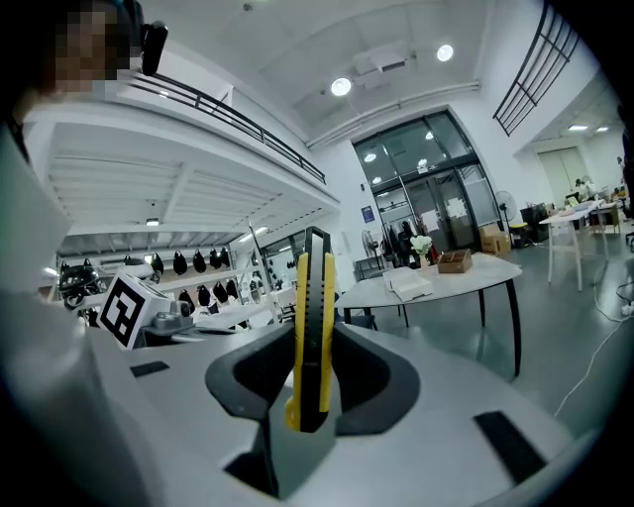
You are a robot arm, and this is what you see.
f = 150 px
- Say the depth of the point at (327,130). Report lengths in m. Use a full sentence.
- The point at (327,130) is at a depth of 4.16 metres.
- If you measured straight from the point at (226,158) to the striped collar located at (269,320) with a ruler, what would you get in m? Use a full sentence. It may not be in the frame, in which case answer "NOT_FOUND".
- NOT_FOUND
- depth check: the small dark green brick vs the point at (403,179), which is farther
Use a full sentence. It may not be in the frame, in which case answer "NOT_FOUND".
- NOT_FOUND
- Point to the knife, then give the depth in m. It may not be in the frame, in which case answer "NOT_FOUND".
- (311,328), 0.10 metres
